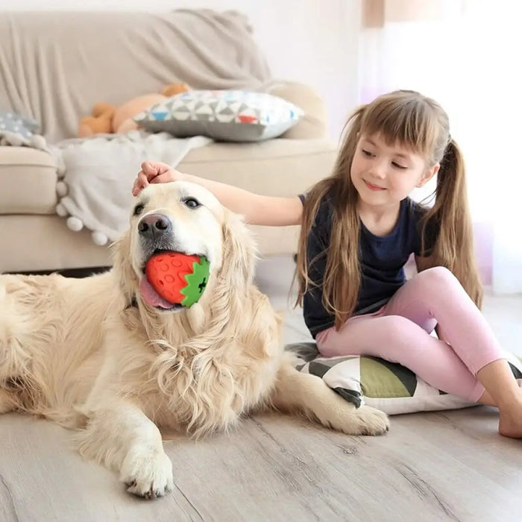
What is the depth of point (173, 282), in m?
1.547
